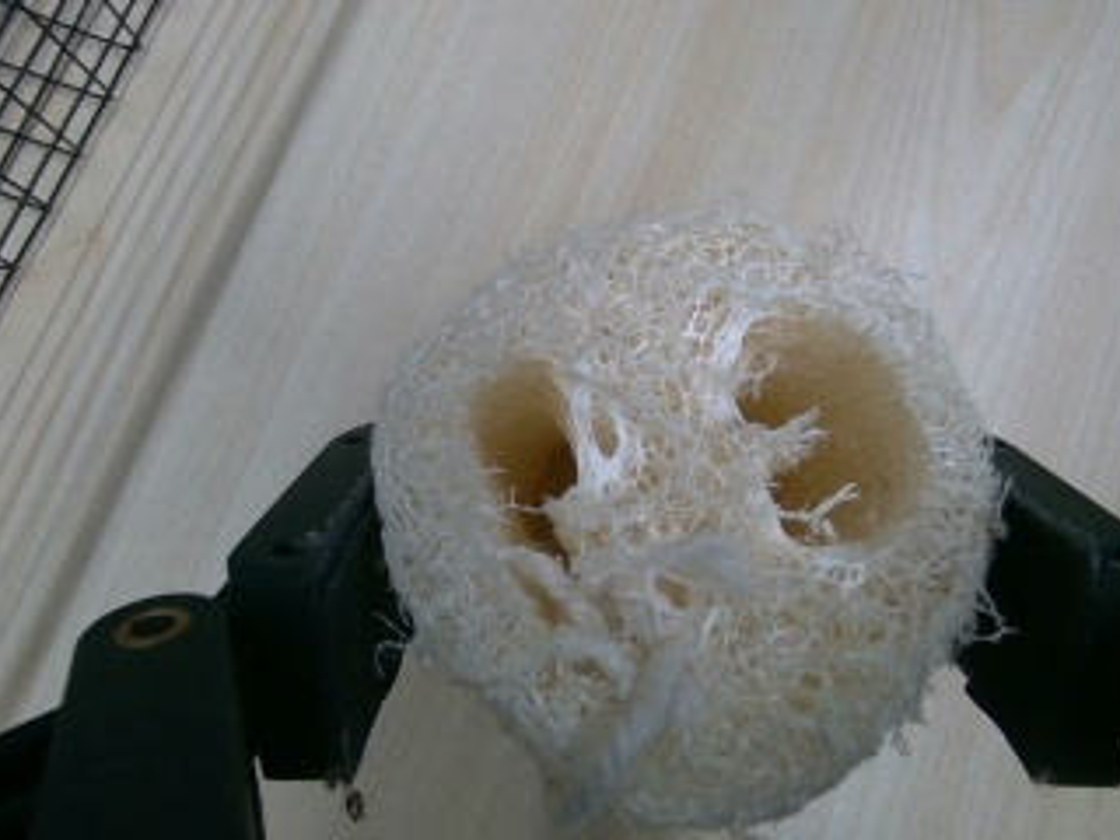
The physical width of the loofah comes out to 0.05 m.
